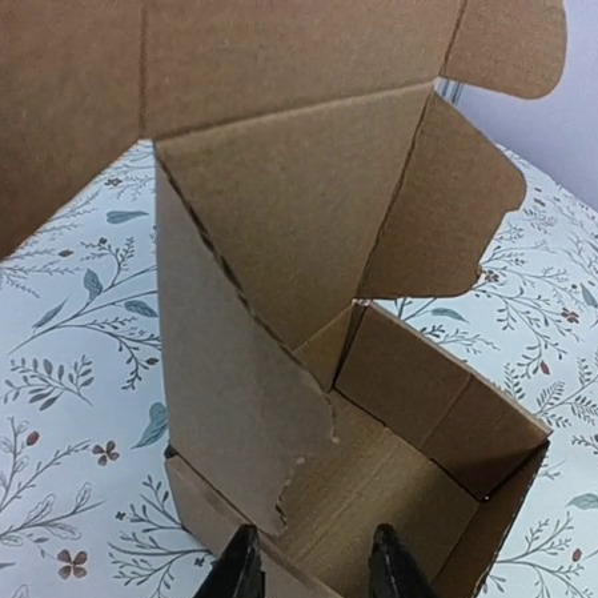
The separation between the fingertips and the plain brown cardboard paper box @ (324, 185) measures 8.7 cm.
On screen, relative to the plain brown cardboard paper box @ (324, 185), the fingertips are lower.
